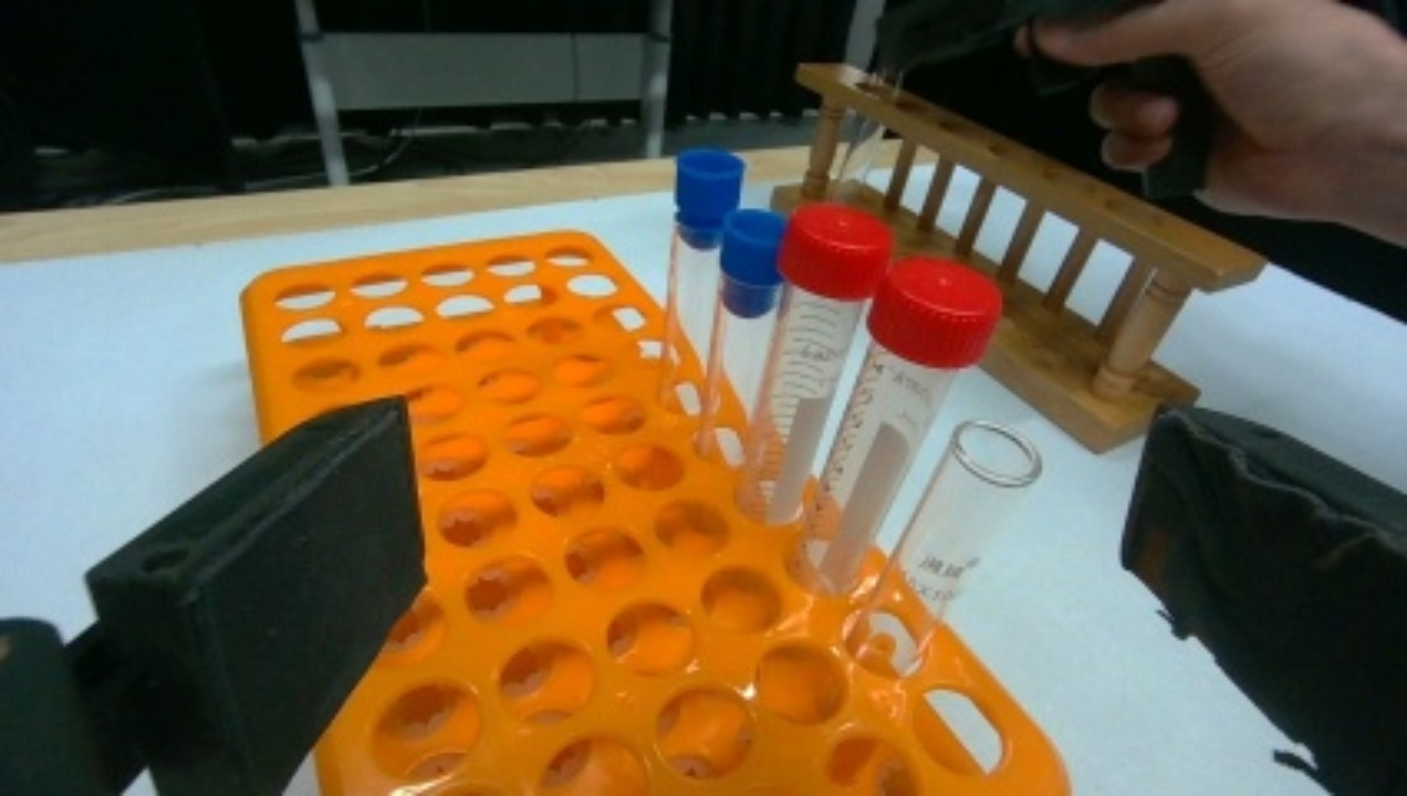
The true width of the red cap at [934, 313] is 2.0 centimeters.
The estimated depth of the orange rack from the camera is 14.8 centimeters.
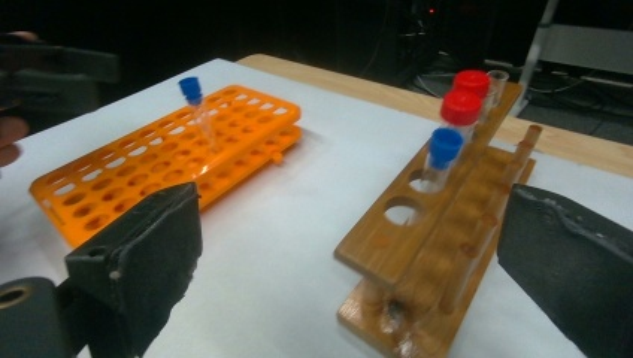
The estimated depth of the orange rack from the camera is 30.5 centimeters.
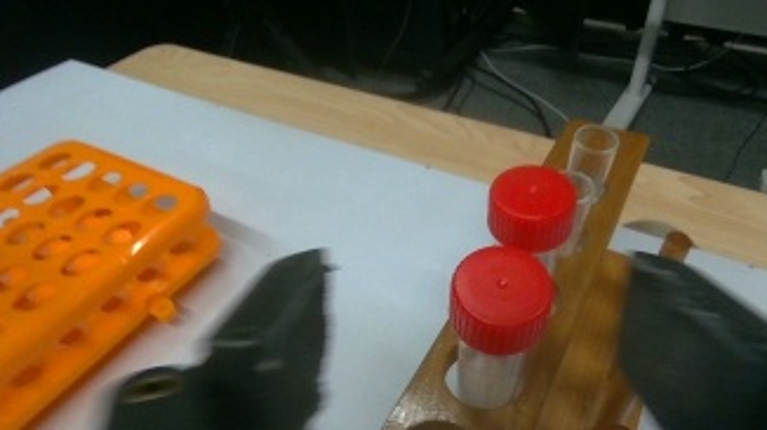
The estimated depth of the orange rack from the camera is 24.4 centimeters.
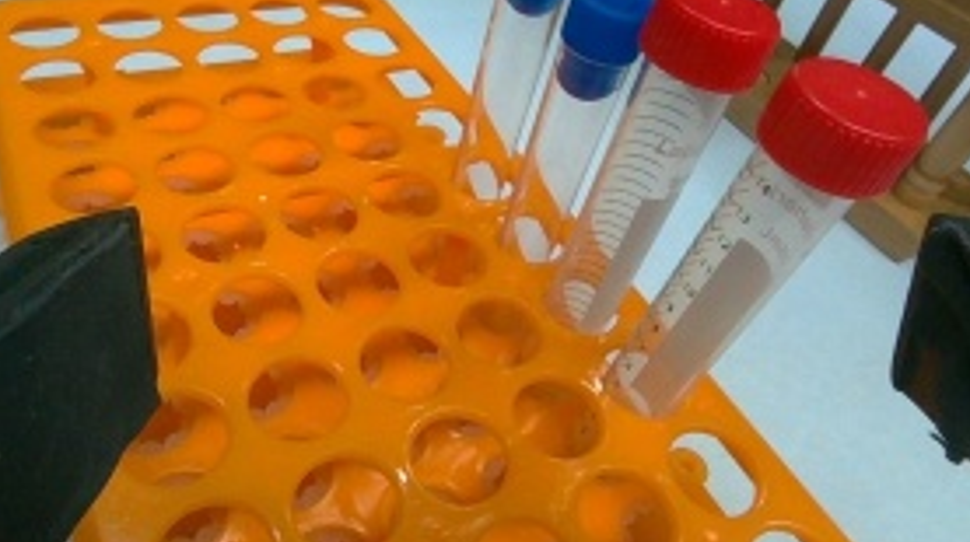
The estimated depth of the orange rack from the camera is 13.4 centimeters.
